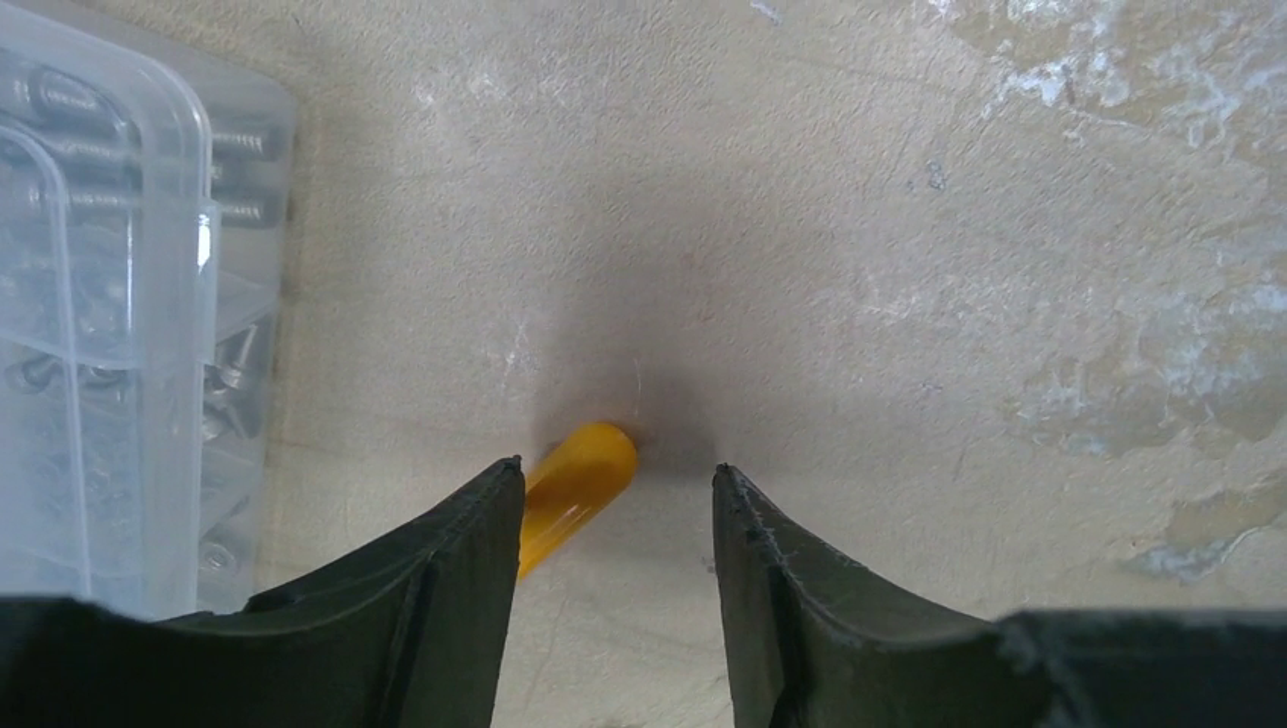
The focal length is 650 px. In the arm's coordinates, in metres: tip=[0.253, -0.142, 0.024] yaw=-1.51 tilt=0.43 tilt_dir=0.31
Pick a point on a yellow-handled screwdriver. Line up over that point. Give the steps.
Yellow-handled screwdriver: at (574, 484)
Spot straight below the gripper: (619, 473)
Offset right in the picture ≈ -0.010 m
Offset up in the picture ≈ -0.002 m
Picture right, in the arm's axes = (cos(yaw), sin(yaw)) = (cos(-1.51), sin(-1.51)) = (0.061, -0.998)
Picture up, in the arm's axes = (-sin(yaw), cos(yaw)) = (0.998, 0.061)
Move = offset right * picture right + offset up * picture up = -0.010 * (0.061, -0.998) + (-0.002) * (0.998, 0.061) = (-0.003, 0.010) m
Goal = tip + move = (0.253, -0.142) + (-0.003, 0.010) = (0.250, -0.132) m
Length of the move = sqrt((-0.003)^2 + 0.010^2) = 0.010 m
Lined up already (within 0.02 m)? 0.010 < 0.02, so yes
